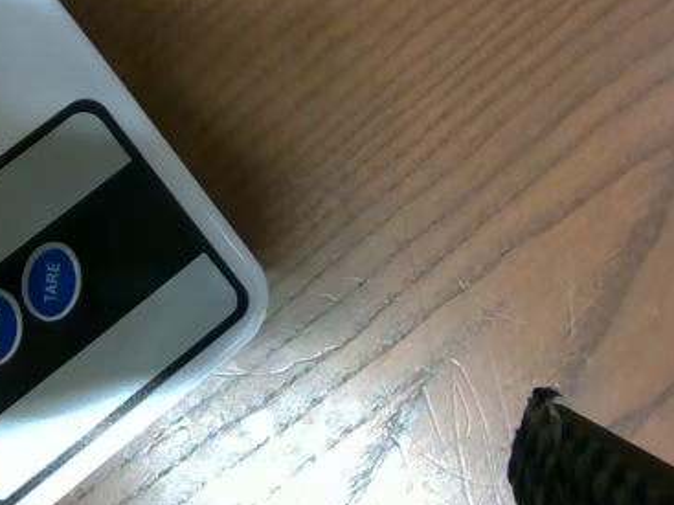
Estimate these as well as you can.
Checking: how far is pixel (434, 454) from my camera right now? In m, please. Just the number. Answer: 0.167
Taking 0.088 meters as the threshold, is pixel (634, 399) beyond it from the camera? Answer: yes
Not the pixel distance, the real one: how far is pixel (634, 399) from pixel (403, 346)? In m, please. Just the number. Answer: 0.076
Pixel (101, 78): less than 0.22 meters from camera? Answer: yes
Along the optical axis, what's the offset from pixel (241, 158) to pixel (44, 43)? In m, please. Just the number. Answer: -0.038
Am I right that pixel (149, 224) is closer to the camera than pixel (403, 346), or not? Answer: yes
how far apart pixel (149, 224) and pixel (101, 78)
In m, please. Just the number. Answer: 0.030
